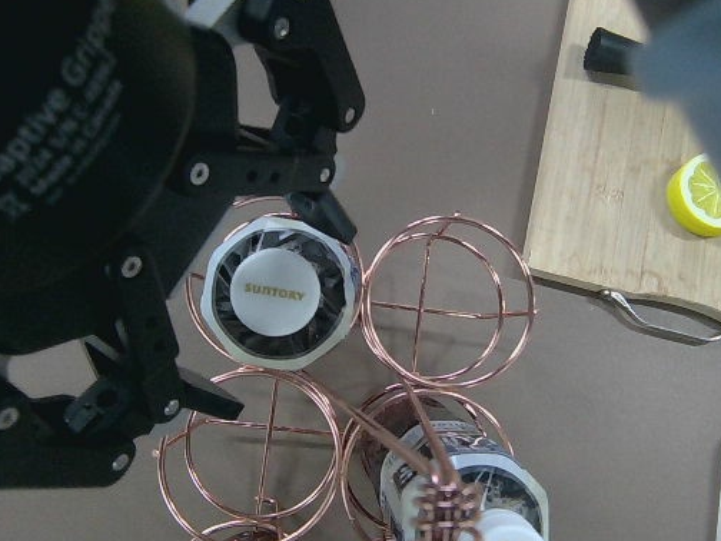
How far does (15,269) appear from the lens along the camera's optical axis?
109mm

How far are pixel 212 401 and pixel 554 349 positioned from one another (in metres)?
0.324

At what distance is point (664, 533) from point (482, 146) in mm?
304

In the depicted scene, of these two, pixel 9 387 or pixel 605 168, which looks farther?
pixel 605 168

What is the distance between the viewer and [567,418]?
45.9 cm

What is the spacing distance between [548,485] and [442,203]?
0.214 metres

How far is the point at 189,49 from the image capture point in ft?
0.399

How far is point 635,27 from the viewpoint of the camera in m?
0.532

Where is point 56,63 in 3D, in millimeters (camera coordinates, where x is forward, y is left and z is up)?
(91, 41, 28)

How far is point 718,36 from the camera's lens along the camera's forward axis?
0.368 ft

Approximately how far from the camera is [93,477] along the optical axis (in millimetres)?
171

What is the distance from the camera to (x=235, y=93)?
0.159 m

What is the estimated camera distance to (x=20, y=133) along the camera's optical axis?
0.301 ft

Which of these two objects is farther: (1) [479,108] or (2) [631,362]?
(1) [479,108]

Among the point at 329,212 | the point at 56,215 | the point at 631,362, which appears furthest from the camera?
the point at 631,362

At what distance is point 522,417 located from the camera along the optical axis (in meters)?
0.458

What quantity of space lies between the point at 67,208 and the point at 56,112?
0.016m

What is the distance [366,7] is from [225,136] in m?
0.421

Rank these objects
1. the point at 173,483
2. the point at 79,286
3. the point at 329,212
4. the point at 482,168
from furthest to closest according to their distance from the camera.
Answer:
the point at 482,168 → the point at 173,483 → the point at 329,212 → the point at 79,286

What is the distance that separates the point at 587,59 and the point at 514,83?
0.057 metres

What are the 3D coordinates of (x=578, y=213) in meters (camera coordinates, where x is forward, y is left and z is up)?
(0.484, -0.160, 0.042)

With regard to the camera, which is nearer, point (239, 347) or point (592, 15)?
point (239, 347)

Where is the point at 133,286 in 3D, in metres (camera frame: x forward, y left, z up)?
(0.151, 0.051, -0.004)
